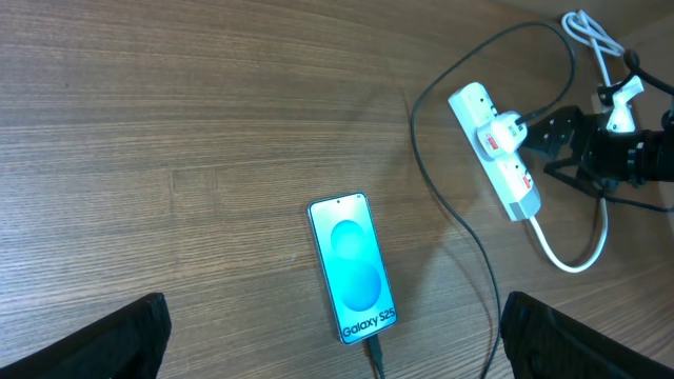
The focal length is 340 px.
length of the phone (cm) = 14.6
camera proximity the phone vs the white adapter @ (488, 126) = phone
